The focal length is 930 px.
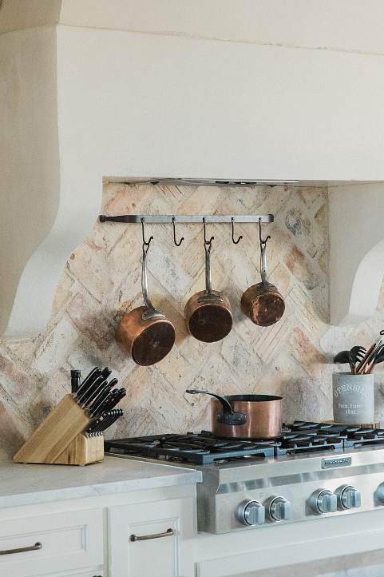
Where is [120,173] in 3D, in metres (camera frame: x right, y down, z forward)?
(-0.22, -0.34, 2.80)

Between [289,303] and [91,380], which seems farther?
[289,303]

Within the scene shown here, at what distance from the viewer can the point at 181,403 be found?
11.3 feet

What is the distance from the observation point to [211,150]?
2.98m

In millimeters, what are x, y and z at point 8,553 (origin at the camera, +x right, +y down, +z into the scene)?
(-477, 688, 2437)

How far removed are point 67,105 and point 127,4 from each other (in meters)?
0.39

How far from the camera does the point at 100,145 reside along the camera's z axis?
2.75 meters

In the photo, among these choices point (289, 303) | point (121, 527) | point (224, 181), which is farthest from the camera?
point (289, 303)

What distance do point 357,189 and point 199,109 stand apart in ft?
3.18

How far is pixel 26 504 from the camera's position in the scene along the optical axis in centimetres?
248

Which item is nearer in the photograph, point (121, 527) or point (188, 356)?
point (121, 527)

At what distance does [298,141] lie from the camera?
10.3ft

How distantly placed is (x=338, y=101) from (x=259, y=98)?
33 centimetres

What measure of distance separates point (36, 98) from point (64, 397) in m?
0.94

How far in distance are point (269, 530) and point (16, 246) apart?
1164mm

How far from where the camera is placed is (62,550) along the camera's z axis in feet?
8.31

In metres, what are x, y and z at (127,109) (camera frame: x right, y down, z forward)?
(-0.19, -0.54, 2.80)

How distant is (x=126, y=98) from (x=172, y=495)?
1.18m

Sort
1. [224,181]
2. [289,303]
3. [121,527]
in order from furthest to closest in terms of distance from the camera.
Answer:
[289,303]
[224,181]
[121,527]

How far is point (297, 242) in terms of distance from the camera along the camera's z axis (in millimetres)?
3758

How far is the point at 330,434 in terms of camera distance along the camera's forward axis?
336cm

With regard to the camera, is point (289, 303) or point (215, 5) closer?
point (215, 5)

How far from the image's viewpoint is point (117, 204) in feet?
10.9
